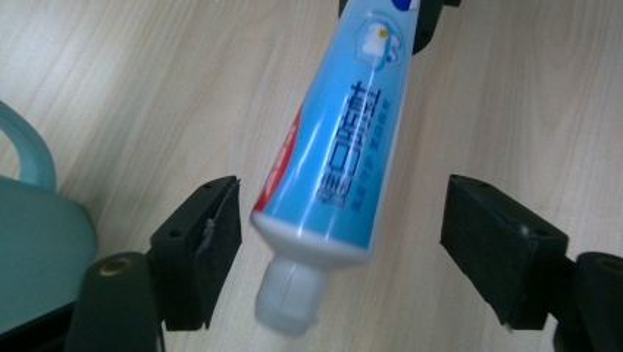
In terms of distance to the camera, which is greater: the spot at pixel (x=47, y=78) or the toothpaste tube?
The more distant is the spot at pixel (x=47, y=78).
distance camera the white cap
Estimated at 0.081 m.
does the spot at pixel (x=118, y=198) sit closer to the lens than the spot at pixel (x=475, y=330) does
No.
